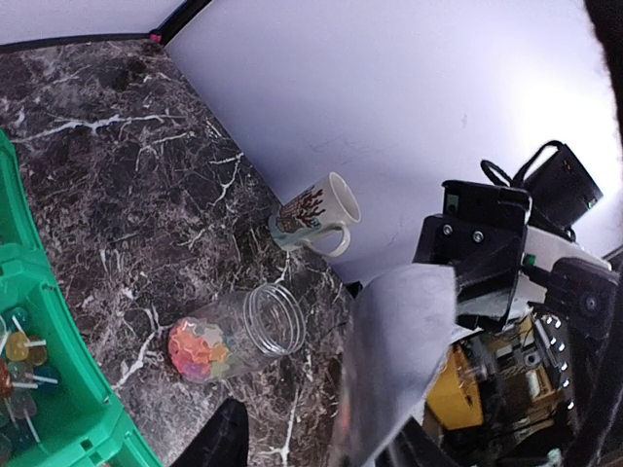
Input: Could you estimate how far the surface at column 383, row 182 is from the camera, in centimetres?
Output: 66.8 centimetres
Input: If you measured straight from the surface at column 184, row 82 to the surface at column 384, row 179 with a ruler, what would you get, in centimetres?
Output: 43.6 centimetres
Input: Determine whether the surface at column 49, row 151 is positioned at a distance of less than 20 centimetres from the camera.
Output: nope
